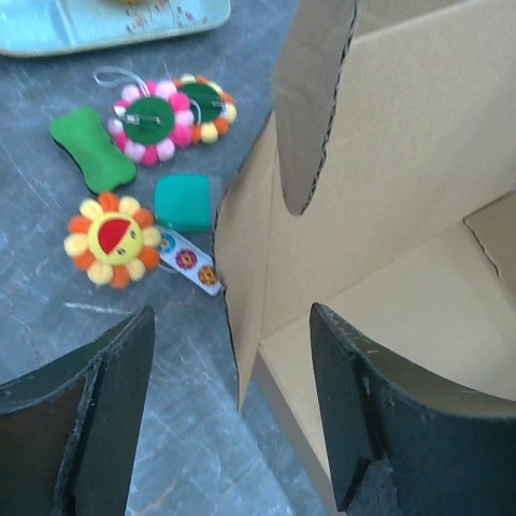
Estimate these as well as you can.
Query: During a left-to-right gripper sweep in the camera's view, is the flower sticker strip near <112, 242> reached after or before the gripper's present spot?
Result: before
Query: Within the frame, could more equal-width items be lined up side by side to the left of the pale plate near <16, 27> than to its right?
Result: no
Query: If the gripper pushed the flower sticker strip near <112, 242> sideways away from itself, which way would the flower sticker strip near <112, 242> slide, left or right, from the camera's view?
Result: left
